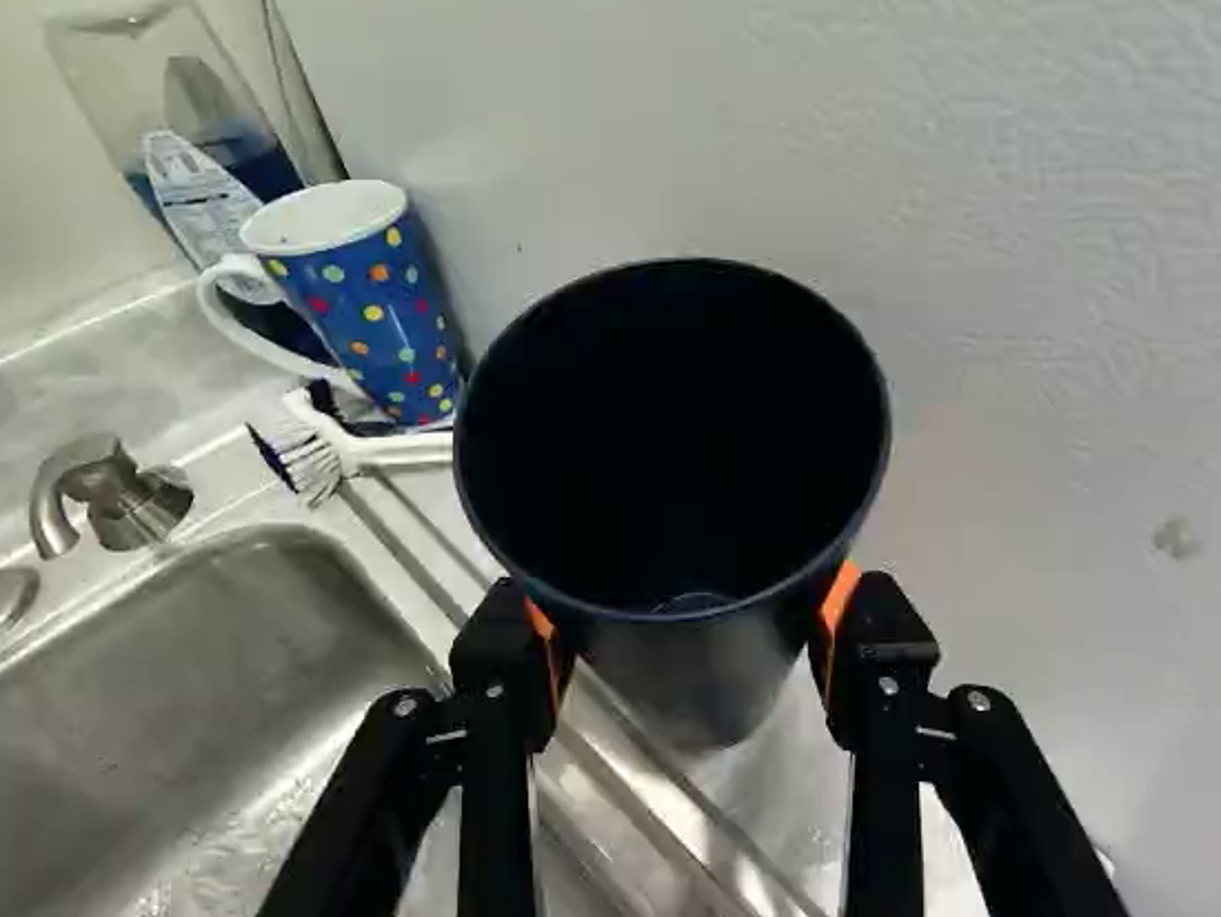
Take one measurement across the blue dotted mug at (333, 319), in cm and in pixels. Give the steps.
Physical size: about 12.4 cm
Edges: (250, 350), (432, 284)
Apparent size = sqrt((432 - 250)^2 + (350 - 284)^2) = 194 px
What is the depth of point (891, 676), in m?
0.123
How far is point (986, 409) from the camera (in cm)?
14.3
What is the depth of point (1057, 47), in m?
0.094
